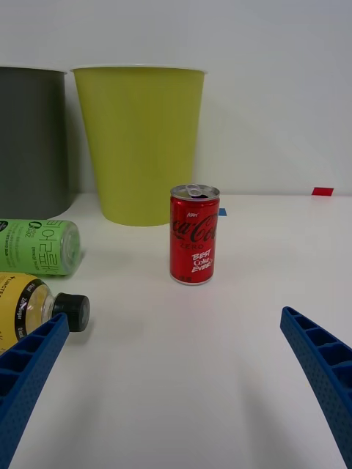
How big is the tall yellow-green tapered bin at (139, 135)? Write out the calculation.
Physical size ≈ 22.5 cm
Edges: (138, 66), (138, 225)
Size in pixels = 225 − 66 = 159 px
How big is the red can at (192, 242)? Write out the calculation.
Physical size ≈ 11.0 cm
Edges: (190, 283), (195, 185)
Size in pixels = √((195 − 190)² + (283 − 185)²) = 98 px
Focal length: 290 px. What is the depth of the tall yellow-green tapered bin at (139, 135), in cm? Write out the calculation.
Depth = focal length × physical size ÷ size in pixels = 290 × 22.5 ÷ 159 = 41.0 cm
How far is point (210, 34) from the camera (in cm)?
49.1
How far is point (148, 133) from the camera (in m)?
0.40
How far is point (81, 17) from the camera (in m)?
0.47
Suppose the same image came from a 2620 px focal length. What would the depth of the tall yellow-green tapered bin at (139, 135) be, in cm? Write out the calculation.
Depth = focal length × physical size ÷ size in pixels = 2620 × 22.5 ÷ 159 = 370.8 cm
